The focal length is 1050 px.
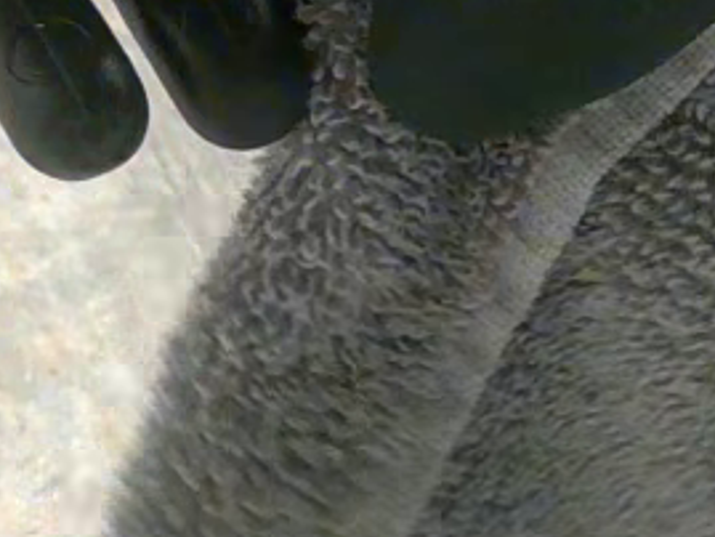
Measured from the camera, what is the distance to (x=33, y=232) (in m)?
0.639

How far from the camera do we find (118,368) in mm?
663

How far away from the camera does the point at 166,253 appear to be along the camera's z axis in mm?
672

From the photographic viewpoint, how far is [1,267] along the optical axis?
633 mm

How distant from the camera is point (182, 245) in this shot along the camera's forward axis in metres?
0.676

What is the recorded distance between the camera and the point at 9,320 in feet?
2.088

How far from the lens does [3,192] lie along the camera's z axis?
0.632 meters
